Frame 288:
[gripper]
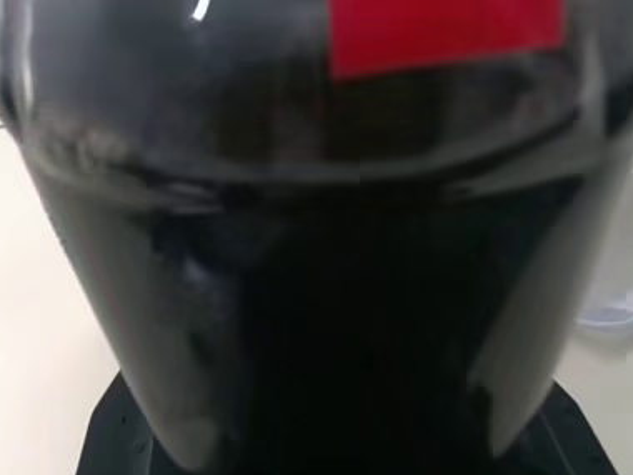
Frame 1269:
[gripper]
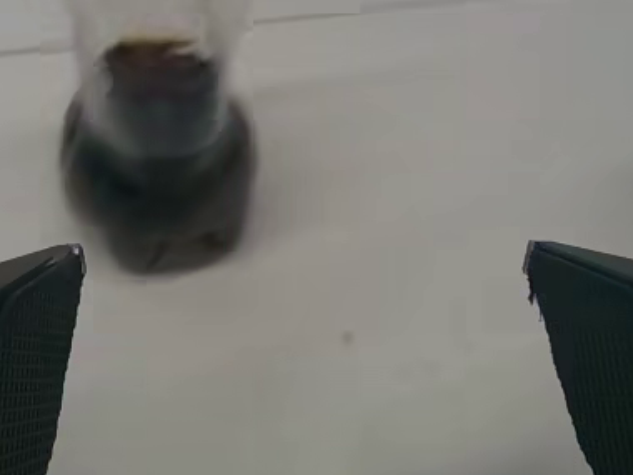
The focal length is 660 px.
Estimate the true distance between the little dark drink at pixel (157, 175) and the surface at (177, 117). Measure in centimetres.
1.6
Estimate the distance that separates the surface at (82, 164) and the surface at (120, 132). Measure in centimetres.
1.7
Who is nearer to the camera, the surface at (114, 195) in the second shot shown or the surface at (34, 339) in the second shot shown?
surface at (34, 339) in the second shot shown
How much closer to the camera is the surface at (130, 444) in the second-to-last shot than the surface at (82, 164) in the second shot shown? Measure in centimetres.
9.3
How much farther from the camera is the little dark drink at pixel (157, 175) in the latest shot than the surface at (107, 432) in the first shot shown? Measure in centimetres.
8.7
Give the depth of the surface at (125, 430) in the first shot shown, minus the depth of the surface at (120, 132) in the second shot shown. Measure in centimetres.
-8.2
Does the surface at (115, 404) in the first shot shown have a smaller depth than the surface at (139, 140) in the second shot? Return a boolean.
true
